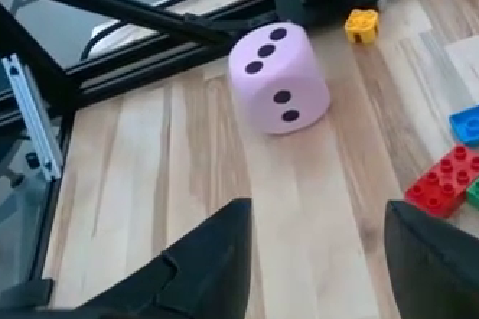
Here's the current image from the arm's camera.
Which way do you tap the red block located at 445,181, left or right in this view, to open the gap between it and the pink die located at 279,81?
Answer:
Right
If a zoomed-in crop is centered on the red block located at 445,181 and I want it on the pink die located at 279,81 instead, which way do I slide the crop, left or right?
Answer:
Left
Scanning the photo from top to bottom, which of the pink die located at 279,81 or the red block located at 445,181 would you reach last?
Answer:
The red block
